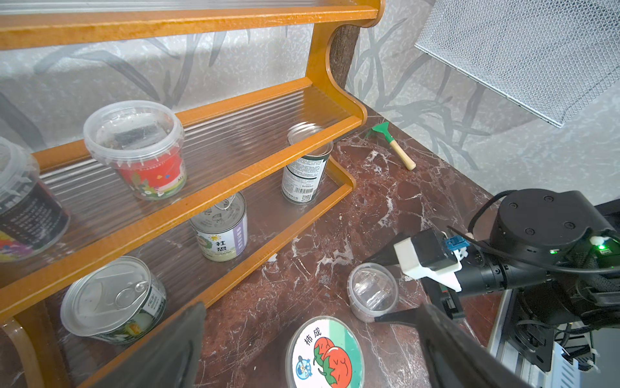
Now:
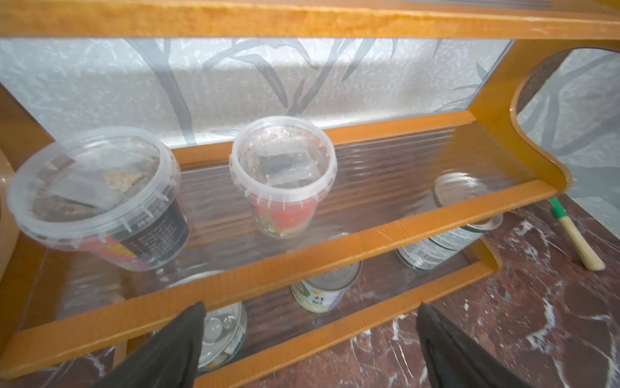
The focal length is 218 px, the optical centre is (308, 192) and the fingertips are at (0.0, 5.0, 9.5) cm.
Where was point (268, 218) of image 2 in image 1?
[138, 180]
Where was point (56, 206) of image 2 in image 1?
out of view
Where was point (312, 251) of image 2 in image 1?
[189, 198]
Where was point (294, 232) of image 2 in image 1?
[170, 189]
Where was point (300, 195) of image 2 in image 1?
[152, 151]
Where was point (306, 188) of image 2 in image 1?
[155, 145]
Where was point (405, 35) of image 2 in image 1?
[177, 33]
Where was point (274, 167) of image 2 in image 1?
[128, 139]
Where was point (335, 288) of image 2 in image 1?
[229, 229]
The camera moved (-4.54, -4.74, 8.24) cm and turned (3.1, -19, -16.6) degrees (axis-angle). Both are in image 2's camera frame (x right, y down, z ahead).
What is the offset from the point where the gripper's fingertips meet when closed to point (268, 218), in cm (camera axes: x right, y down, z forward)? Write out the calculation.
Same point in image 1: (138, 180)
Lens distortion: small
With the camera's turn undone = (138, 180) rotated by (-3.1, 19, 16.6) degrees = (240, 162)
Parallax in y = 162 - 218 = -56 px
Pixels from centre = 162 - 192 = -30 px
Depth = (focal length × move down - pixels from centre × move ahead) / parallax = (218 × (-4.74) - (-30) × 8.24) / (-56) = (-1033.32 - (-247.2)) / (-56) = -786.12 / (-56) = 14.0 cm
Right of the camera ≈ -2.6 cm
Down from the camera ≈ 1.5 cm
Offset = (right, down, depth) - fingertips = (-2.6, 1.5, 14.0) - (0.0, 5.0, 9.5) = (-2.6, -3.5, 4.5) cm
Between the fingers? no
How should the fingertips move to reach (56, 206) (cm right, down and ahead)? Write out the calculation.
Same point in image 1: out of view, so can't triangulate
Depth by eye ≈ 10.0 cm
Right of the camera = (x - centre x) × depth / focal length = (56 - 308) × 10.0 / 218 = -11.6 cm
Down from the camera = (y - centre y) × depth / focal length = (206 - 192) × 10.0 / 218 = 0.6 cm
Offset = (right, down, depth) - fingertips = (-11.6, 0.6, 10.0) - (0.0, 5.0, 9.5) = (-11.6, -4.4, 0.5) cm
Between the fingers? no
